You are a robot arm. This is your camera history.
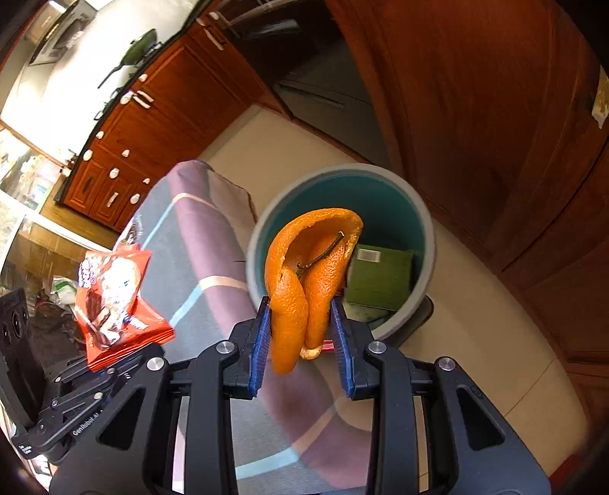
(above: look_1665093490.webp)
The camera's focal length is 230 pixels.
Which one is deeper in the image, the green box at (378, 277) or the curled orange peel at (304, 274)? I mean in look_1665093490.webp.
The green box is the more distant one.
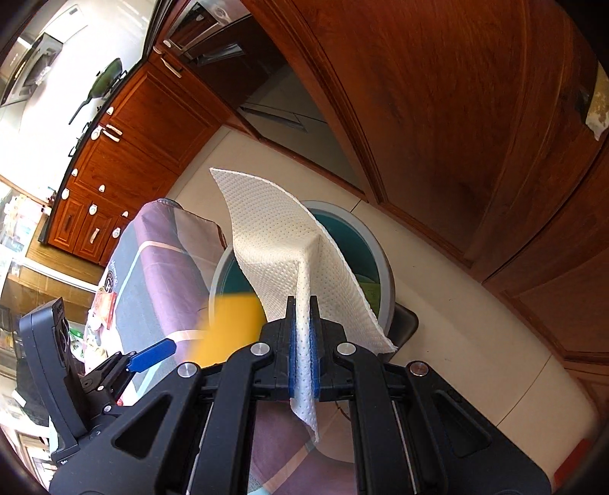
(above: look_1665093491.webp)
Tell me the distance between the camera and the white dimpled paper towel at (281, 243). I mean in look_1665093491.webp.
I'd say 5.1 inches.
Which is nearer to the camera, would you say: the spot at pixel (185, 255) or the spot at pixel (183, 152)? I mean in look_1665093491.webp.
The spot at pixel (185, 255) is nearer the lens.
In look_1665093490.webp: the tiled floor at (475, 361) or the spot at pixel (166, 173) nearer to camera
It looks like the tiled floor at (475, 361) is nearer.
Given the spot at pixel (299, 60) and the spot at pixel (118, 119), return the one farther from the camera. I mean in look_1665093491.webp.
The farther one is the spot at pixel (118, 119).
